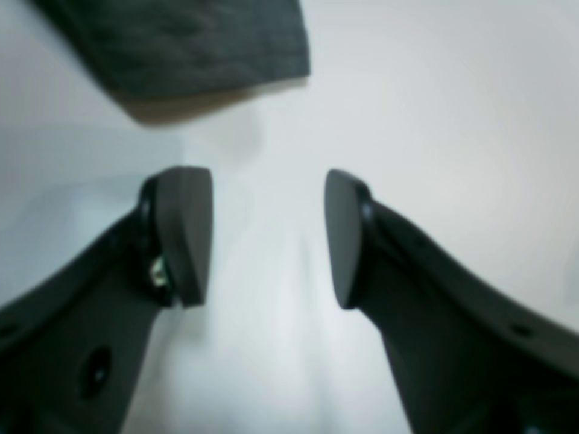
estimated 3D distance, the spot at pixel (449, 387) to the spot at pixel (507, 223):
0.169 meters.
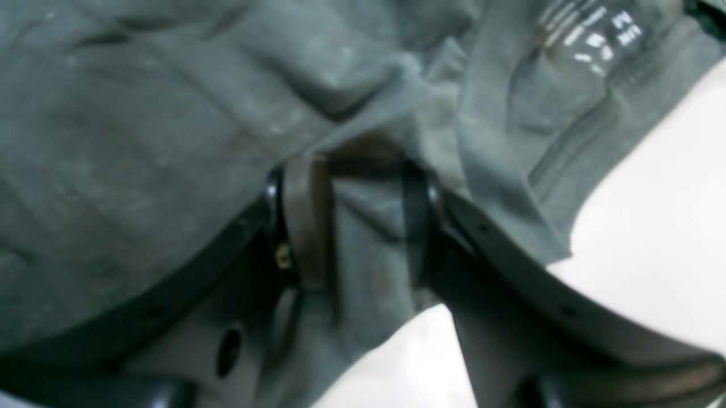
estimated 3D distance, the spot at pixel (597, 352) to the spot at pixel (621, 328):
0.008 meters.
